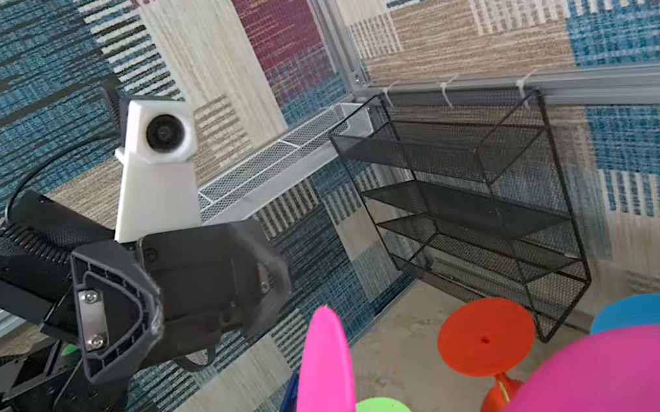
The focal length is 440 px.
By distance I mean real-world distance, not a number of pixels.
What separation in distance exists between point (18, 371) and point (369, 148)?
47.2 cm

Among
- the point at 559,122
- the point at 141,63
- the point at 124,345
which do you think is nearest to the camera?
the point at 124,345

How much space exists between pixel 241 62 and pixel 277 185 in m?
0.210

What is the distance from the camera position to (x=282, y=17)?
0.776 metres

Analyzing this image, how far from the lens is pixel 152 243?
0.260 m

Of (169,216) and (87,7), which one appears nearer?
(169,216)

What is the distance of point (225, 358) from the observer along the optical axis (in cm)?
82.0

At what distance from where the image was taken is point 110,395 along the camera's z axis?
320mm

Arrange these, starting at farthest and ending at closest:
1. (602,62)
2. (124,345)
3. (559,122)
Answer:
1. (559,122)
2. (602,62)
3. (124,345)

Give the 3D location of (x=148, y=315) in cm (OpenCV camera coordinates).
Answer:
(-7.7, 4.4, 19.5)

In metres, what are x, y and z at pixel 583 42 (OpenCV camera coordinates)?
(0.285, -0.172, 0.476)

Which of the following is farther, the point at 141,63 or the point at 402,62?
the point at 402,62

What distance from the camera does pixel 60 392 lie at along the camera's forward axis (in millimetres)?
307

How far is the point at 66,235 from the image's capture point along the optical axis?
309 millimetres

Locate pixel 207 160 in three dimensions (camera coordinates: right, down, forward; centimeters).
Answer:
(-20.3, -7.3, 75.0)

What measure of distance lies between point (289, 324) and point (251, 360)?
0.308 feet

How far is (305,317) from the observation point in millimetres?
891

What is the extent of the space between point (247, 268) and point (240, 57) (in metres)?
0.558

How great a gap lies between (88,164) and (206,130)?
178mm

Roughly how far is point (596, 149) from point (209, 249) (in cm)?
49.9

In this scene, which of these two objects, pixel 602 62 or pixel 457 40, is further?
pixel 457 40

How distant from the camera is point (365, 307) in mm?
963

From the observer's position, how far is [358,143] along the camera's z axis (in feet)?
2.191
